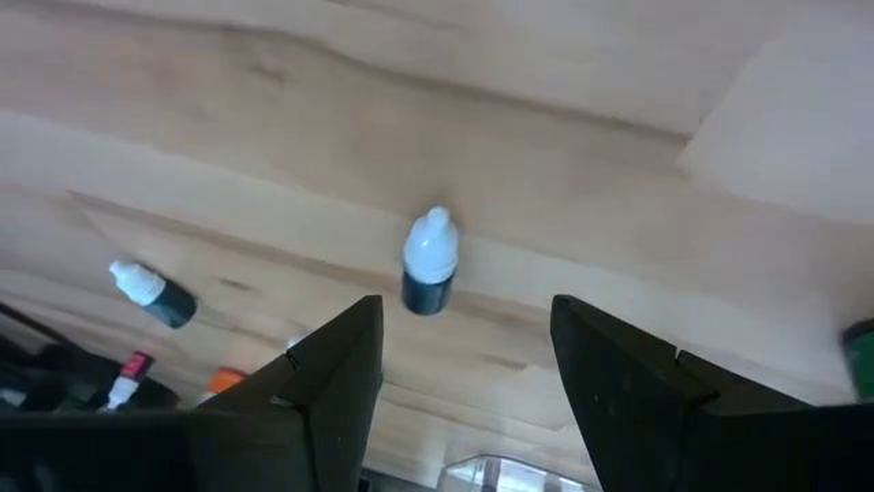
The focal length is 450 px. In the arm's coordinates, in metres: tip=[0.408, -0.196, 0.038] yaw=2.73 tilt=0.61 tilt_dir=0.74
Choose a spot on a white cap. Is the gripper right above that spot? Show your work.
White cap: pixel (432, 239)
Going straight down, the gripper lands at: (508, 202)
Offset right in the picture ~ -0.020 m
Offset up in the picture ~ -0.010 m
Picture right, in the arm's axes = (cos(yaw), sin(yaw)) = (cos(2.73), sin(2.73)) = (-0.916, 0.400)
Picture up, in the arm's axes = (-sin(yaw), cos(yaw)) = (-0.400, -0.916)
Move = offset right * picture right + offset up * picture up = -0.020 * (-0.916, 0.400) + (-0.010) * (-0.400, -0.916) = (0.022, 0.001) m
Goal = tip + move = (0.408, -0.196) + (0.022, 0.001) = (0.430, -0.195) m
Distance to move = sqrt(0.022**2 + 0.001**2) = 0.022 m
Lined up (within 0.02 m)? 0.022 >= 0.02, so no
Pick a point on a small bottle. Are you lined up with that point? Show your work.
Small bottle: pixel (156, 293)
Going straight down, the gripper lands at: (508, 202)
Offset right in the picture ~ -0.173 m
Offset up in the picture ~ -0.106 m
Picture right, in the arm's axes = (cos(yaw), sin(yaw)) = (cos(2.73), sin(2.73)) = (-0.916, 0.400)
Picture up, in the arm's axes = (-sin(yaw), cos(yaw)) = (-0.400, -0.916)
Move = offset right * picture right + offset up * picture up = -0.173 * (-0.916, 0.400) + (-0.106) * (-0.400, -0.916) = (0.201, 0.028) m
Goal = tip + move = (0.408, -0.196) + (0.201, 0.028) = (0.609, -0.168) m
Distance to move = sqrt(0.201**2 + 0.028**2) = 0.203 m
Lined up (within 0.02 m)? 0.203 >= 0.02, so no
